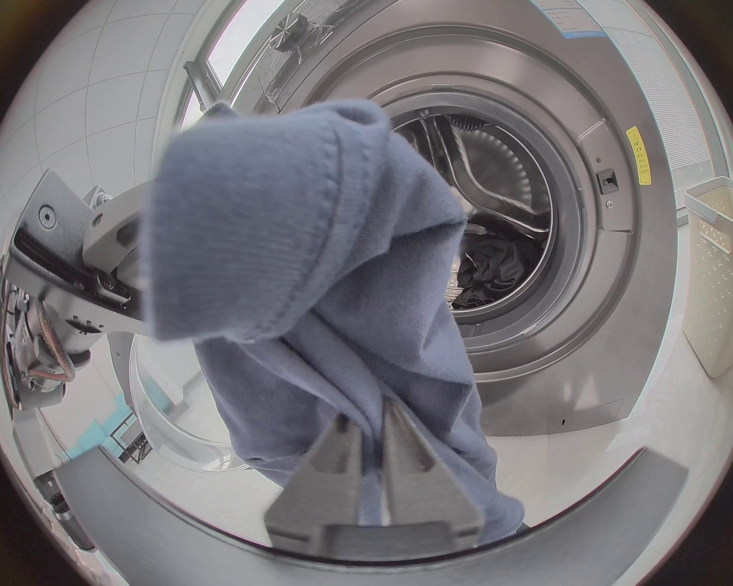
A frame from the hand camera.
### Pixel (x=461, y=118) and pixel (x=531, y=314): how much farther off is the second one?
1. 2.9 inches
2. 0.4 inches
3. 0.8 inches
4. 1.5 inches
4

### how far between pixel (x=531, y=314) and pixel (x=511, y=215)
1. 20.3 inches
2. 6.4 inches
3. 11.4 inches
3

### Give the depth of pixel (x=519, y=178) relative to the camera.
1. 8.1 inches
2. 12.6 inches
2

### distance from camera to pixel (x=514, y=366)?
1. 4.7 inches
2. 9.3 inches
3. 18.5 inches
2

